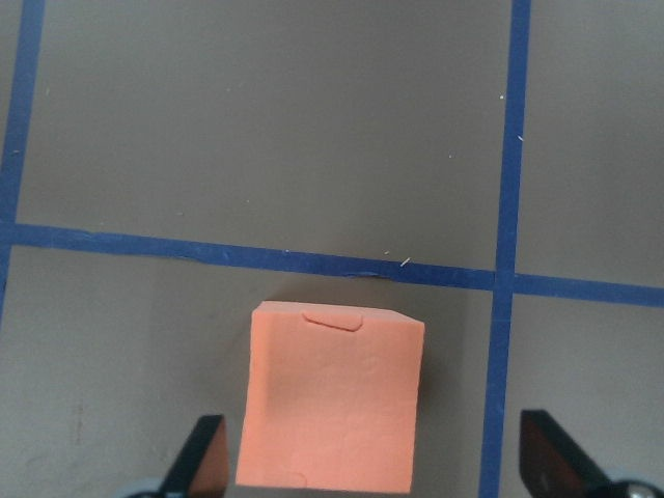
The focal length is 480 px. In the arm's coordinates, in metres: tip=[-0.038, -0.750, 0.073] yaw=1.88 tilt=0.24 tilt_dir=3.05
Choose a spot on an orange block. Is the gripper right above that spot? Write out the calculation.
Orange block: pixel (335, 368)
Spot straight below the gripper: (366, 419)
Offset right in the picture: about -0.010 m
Offset up in the picture: about 0.017 m
Picture right, in the arm's axes = (cos(yaw), sin(yaw)) = (cos(1.88), sin(1.88)) = (-0.304, 0.953)
Picture up, in the arm's axes = (-sin(yaw), cos(yaw)) = (-0.953, -0.304)
Move = offset right * picture right + offset up * picture up = -0.010 * (-0.304, 0.953) + 0.017 * (-0.953, -0.304) = (-0.013, -0.015) m
Goal = tip + move = (-0.038, -0.750) + (-0.013, -0.015) = (-0.051, -0.765) m
Distance to move = sqrt((-0.013)^2 + (-0.015)^2) = 0.01985 m
Lined up (within 0.02 m)? 0.01985 < 0.02, so yes
